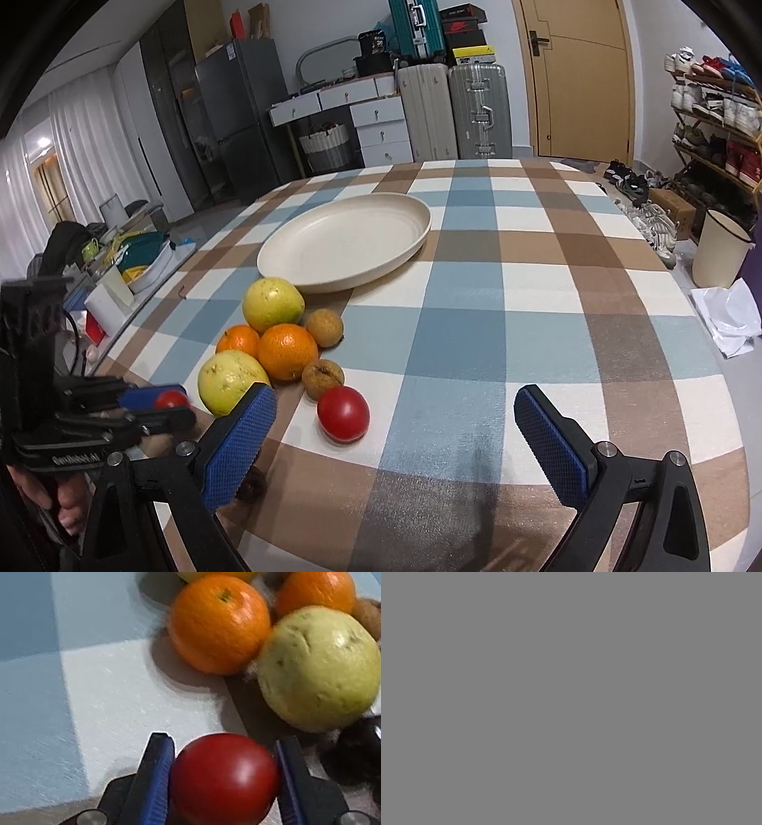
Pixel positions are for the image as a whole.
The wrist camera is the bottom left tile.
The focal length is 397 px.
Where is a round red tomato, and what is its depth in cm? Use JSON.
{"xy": [225, 782], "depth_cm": 10.2}
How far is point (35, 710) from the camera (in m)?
0.14
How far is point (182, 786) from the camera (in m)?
0.11
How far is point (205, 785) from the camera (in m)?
0.10
